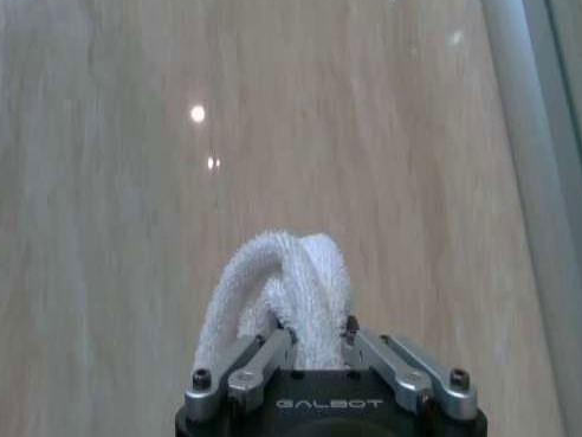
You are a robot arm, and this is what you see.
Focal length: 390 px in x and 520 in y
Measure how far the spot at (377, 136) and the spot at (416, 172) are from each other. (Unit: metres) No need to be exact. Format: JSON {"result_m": 0.03}
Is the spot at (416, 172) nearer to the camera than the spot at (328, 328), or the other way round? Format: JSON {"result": "spot at (328, 328)"}
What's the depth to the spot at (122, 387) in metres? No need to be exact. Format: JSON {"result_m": 0.25}
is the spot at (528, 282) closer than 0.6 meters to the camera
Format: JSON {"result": true}
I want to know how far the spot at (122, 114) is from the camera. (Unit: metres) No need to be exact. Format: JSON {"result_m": 0.27}
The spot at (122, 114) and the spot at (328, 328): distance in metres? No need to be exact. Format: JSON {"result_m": 0.19}
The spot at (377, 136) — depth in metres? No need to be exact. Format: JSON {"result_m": 0.28}
